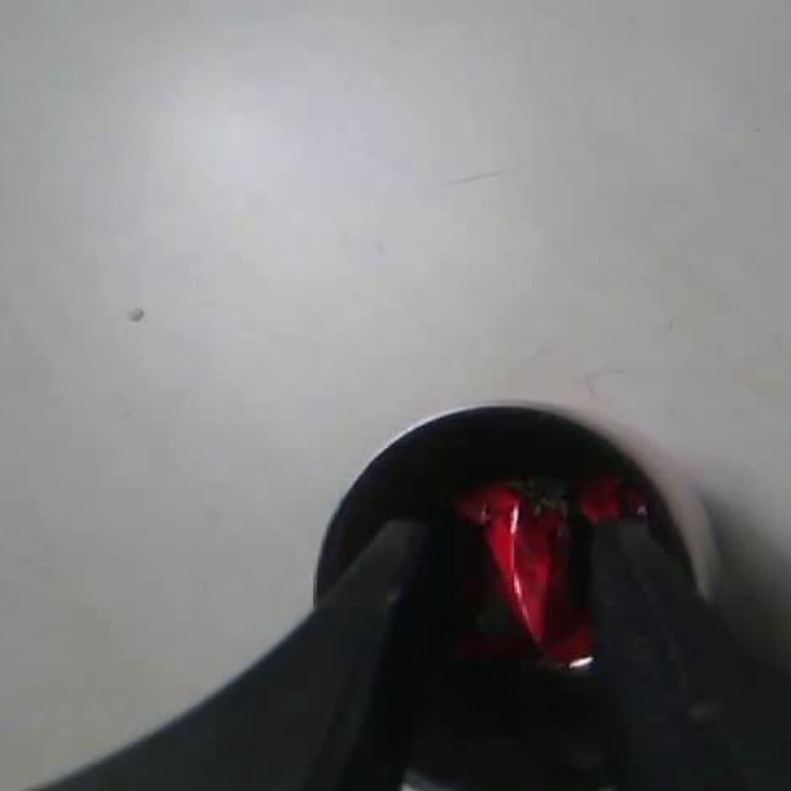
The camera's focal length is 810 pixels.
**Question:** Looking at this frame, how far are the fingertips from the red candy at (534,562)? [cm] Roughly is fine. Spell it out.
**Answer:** four centimetres

